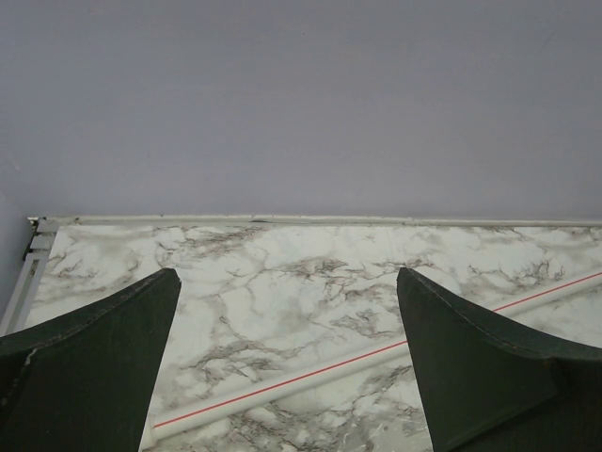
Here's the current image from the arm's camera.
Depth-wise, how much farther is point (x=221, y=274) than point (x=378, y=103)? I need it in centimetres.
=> It's 10.3 cm farther away.
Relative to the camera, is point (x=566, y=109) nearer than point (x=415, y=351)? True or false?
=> false
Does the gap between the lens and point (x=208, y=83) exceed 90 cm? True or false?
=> false
